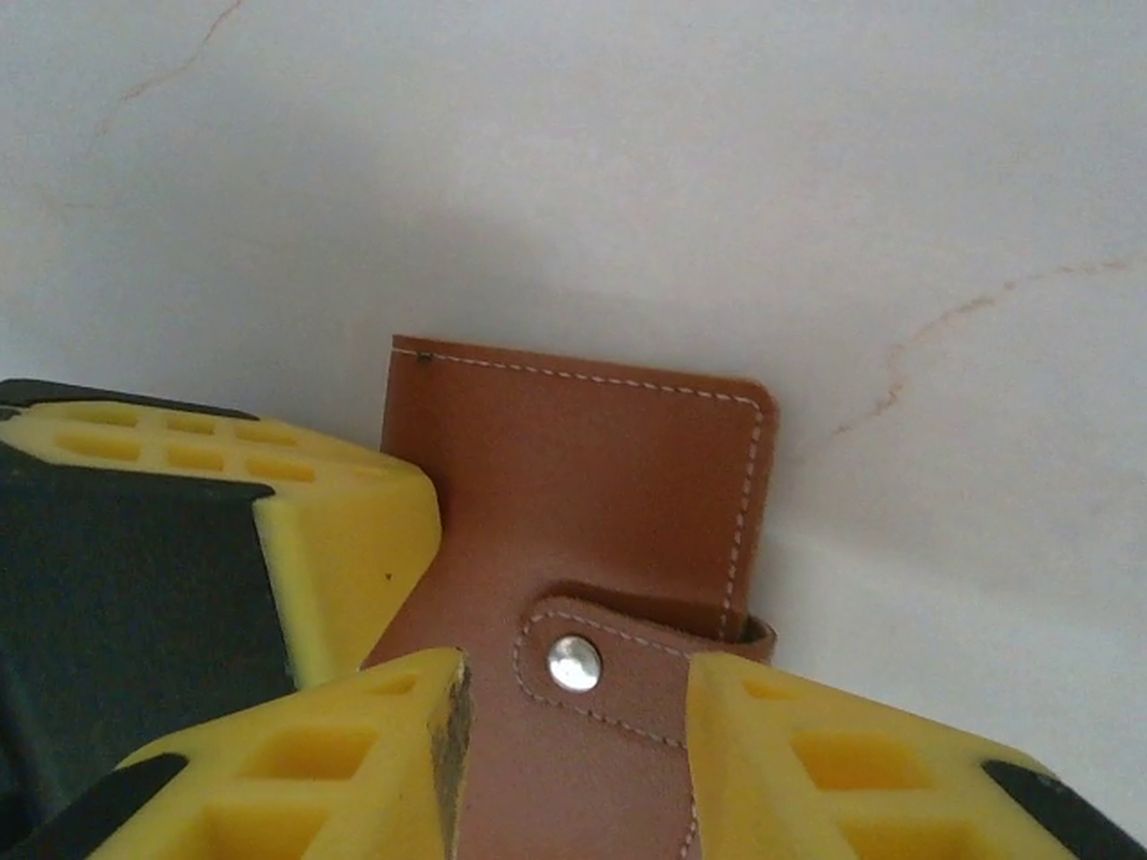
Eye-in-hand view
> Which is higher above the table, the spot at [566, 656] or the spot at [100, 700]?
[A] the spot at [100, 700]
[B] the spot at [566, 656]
A
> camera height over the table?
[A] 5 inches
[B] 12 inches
A
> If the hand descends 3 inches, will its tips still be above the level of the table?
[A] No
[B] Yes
A
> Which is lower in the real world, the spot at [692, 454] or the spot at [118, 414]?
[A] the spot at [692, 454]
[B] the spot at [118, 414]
A
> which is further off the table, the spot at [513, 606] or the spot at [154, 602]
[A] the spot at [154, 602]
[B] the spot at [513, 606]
A
